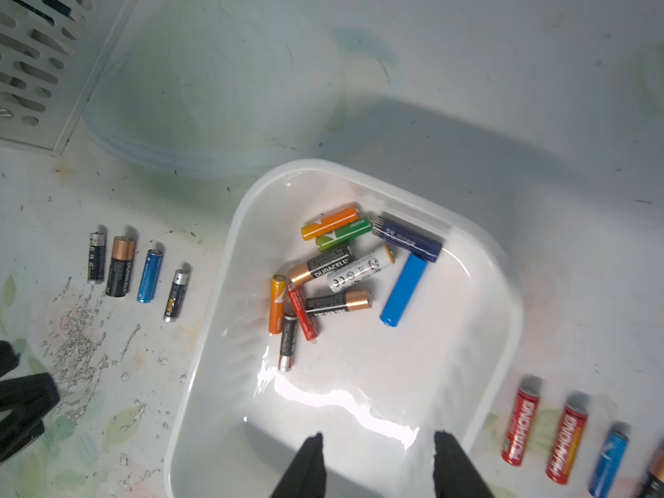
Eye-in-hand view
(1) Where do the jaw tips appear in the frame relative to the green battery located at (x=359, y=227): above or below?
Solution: below
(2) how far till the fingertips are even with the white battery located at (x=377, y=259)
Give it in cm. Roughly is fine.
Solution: roughly 14cm
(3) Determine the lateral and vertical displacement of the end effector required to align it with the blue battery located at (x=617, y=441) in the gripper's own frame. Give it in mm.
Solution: right: 160mm; down: 95mm
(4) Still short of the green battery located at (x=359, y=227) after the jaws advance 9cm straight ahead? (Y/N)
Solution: Y
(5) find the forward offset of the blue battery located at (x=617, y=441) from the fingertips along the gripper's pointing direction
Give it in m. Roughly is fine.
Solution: roughly 0.07m
